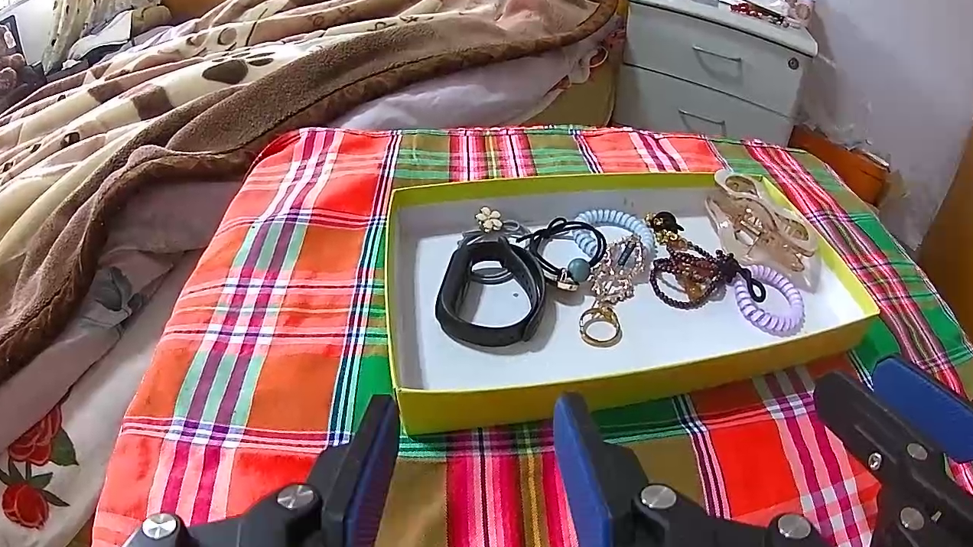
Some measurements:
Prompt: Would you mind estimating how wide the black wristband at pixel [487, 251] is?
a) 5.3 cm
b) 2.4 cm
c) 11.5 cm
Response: a

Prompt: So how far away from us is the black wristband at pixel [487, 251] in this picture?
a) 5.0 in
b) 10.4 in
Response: b

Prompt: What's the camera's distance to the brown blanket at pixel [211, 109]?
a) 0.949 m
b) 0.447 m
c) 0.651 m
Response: b

